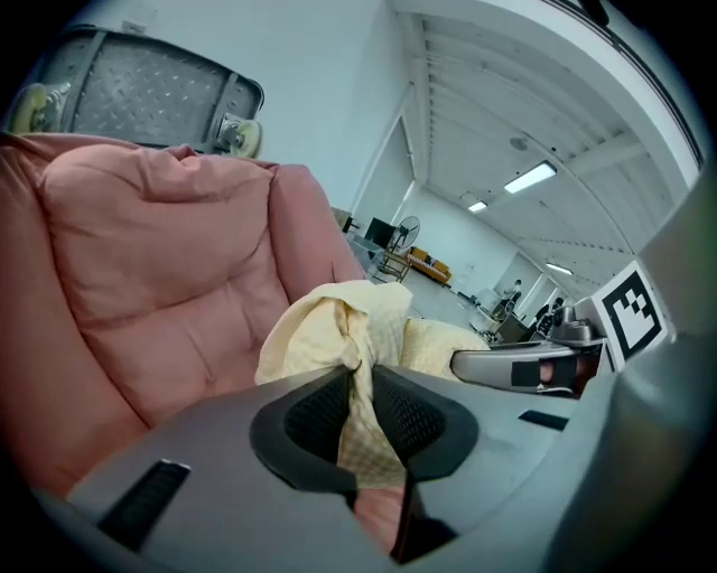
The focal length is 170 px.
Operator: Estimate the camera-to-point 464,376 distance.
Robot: 0.13 m
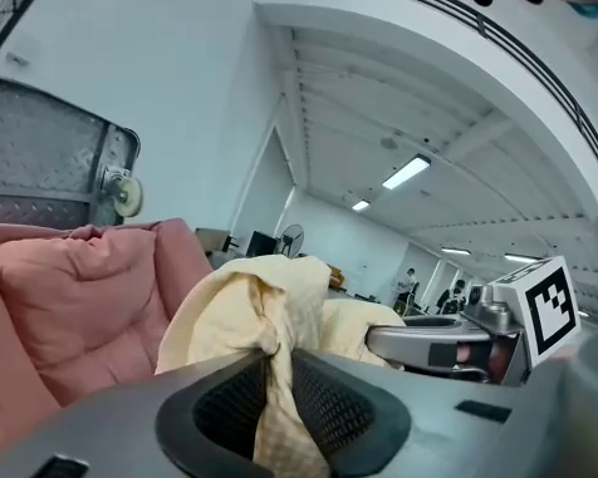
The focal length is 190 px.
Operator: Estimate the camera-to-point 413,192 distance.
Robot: 3.67 m
